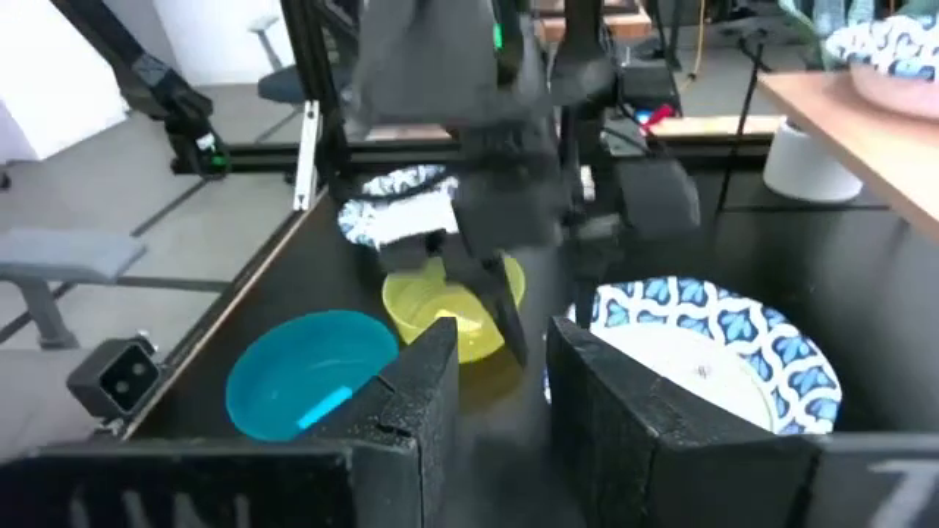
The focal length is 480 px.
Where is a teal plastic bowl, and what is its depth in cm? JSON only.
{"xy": [311, 361], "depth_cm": 39.0}
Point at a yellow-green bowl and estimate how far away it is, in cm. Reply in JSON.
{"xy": [421, 299], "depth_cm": 44.7}
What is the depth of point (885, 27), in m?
0.330
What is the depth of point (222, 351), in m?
0.427
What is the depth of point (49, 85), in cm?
364.5
